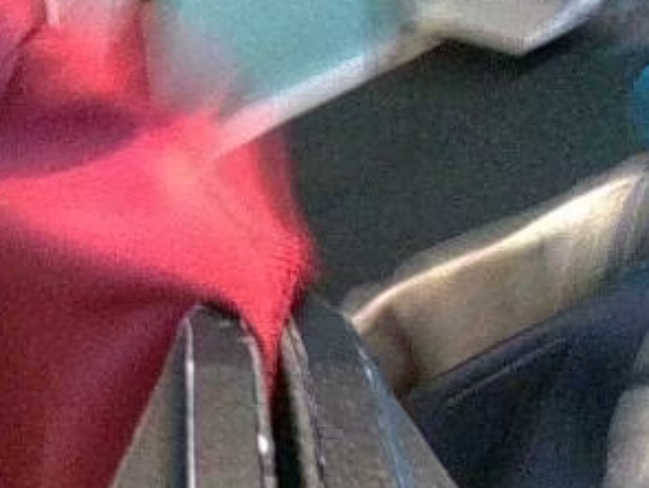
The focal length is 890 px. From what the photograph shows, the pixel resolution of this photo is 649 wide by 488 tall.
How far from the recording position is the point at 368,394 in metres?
0.083

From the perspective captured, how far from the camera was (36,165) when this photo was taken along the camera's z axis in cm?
12.6

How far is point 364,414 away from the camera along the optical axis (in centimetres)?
8.1

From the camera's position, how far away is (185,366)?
82 mm

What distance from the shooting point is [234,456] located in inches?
2.94

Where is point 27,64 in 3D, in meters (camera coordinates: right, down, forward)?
(-0.047, -0.029, 0.132)

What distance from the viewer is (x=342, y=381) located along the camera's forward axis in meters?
0.084

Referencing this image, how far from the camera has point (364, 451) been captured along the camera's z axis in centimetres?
7.8

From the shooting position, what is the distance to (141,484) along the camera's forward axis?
7.3cm

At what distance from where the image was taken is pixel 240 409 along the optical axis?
0.258ft

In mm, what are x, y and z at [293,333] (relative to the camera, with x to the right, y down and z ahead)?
(-3, 9, 88)
